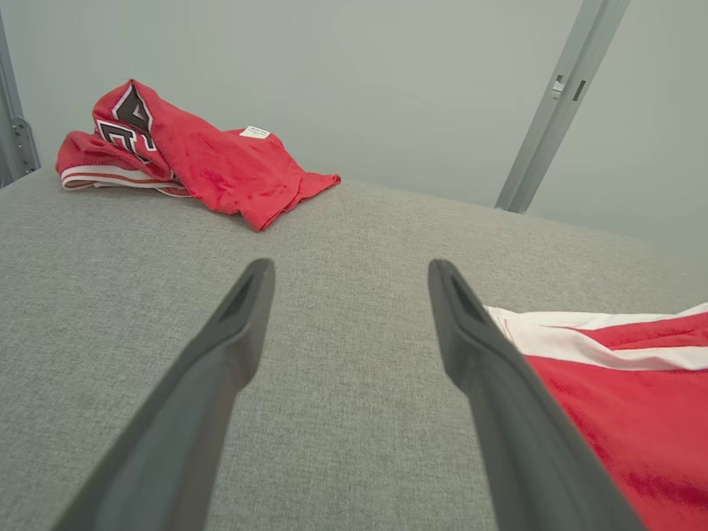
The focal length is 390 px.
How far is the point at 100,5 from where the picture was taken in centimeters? about 59.8 centimetres
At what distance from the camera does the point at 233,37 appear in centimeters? about 62.9 centimetres
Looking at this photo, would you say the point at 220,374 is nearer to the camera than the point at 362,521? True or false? true
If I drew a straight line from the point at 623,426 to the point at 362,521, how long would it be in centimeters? about 16.6 centimetres
